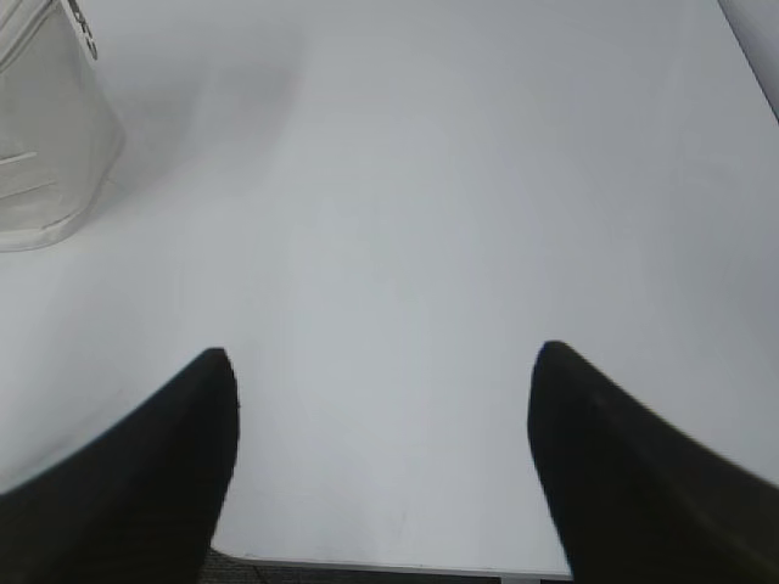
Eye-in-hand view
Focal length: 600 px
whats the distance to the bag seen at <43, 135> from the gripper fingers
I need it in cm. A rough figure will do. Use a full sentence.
The distance from the fingertips to the bag seen at <43, 135> is 35 cm.
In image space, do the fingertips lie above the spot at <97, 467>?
Yes.
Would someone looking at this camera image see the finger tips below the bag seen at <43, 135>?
Yes.
